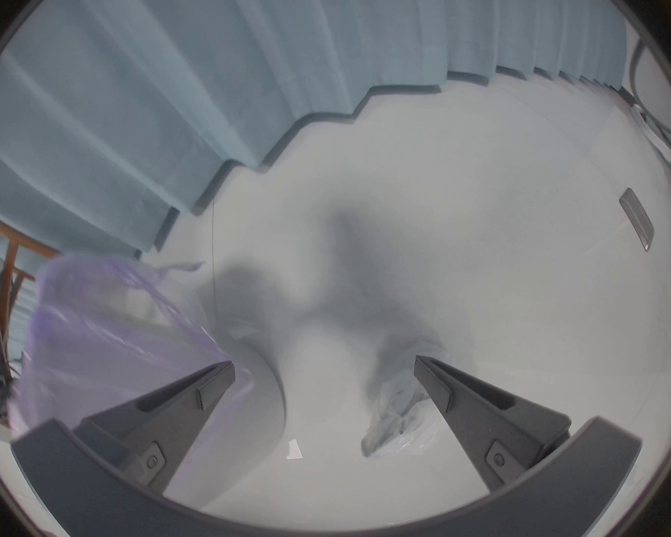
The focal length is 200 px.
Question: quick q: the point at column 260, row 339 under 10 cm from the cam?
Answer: Nope.

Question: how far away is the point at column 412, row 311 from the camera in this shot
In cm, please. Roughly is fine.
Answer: 21 cm.

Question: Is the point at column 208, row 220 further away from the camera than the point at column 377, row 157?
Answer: Yep.

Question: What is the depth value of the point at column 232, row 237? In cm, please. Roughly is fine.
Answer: 33 cm.

